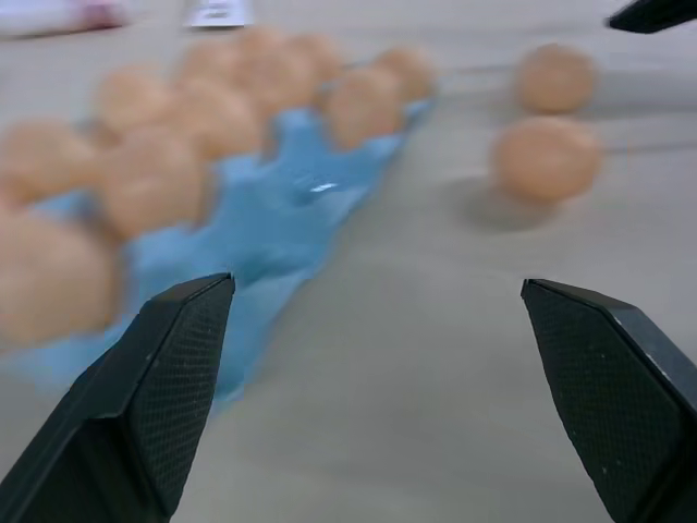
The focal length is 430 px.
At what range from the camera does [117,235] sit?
0.151m

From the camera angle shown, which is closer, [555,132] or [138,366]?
[138,366]

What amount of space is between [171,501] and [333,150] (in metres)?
0.167

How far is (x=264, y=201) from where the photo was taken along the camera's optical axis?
16.9cm

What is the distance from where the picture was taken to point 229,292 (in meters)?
0.100

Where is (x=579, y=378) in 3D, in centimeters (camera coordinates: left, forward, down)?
(-4.2, 7.8, 2.1)

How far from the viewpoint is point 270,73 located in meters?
0.217

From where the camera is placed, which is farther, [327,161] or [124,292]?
[327,161]

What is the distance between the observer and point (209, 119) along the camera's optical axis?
18.0 cm

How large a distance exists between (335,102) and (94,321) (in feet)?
0.471

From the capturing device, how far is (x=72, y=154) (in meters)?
0.164

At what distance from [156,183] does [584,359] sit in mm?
139

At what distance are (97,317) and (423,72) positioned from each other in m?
0.199

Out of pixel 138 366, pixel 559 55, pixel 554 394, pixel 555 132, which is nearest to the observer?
pixel 138 366

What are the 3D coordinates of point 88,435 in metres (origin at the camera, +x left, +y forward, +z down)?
(0.033, 0.055, 0.022)

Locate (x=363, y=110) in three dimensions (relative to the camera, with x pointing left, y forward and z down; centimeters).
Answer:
(-0.7, 20.3, -7.2)

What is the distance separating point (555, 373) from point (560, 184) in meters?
0.129

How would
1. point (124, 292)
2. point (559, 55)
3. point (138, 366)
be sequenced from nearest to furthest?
1. point (138, 366)
2. point (124, 292)
3. point (559, 55)

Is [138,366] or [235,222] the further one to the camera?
[235,222]

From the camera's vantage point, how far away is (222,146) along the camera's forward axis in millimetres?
179

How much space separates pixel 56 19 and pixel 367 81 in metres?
0.385

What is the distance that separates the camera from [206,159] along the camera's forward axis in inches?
6.73

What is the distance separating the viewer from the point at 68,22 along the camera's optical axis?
1.353 feet
